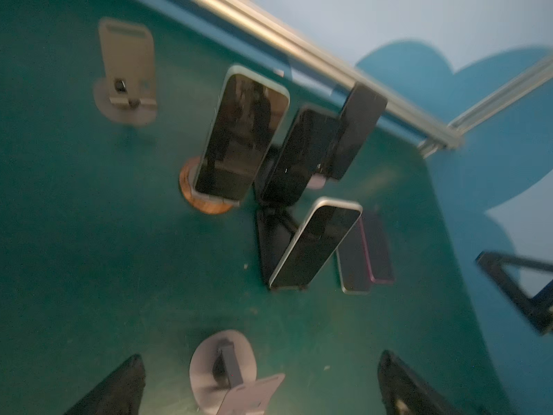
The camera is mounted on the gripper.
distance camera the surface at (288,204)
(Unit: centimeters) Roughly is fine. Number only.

39

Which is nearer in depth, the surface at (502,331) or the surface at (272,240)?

surface at (272,240)

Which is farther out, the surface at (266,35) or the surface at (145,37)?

surface at (266,35)

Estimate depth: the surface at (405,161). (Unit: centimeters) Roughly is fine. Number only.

72

